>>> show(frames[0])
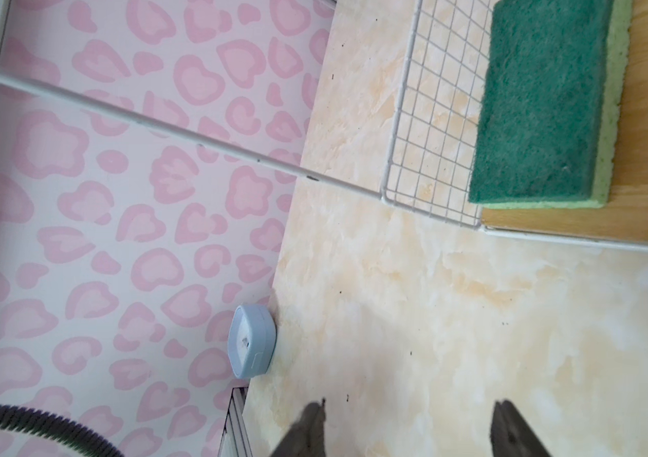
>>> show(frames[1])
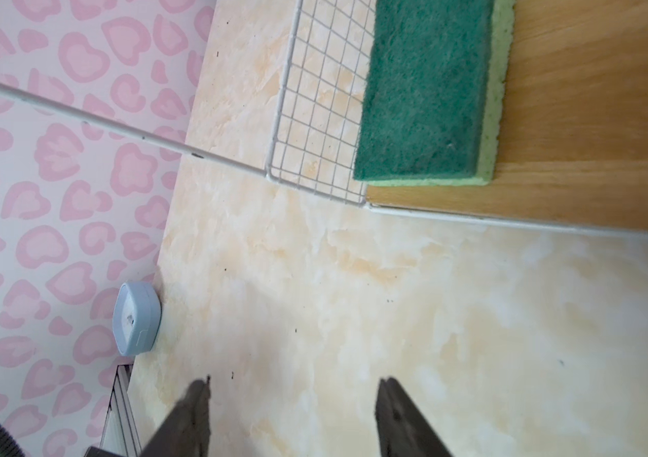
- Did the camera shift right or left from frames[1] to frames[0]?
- Left.
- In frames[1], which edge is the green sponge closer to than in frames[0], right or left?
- Left.
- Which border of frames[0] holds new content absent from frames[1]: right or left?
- Left.
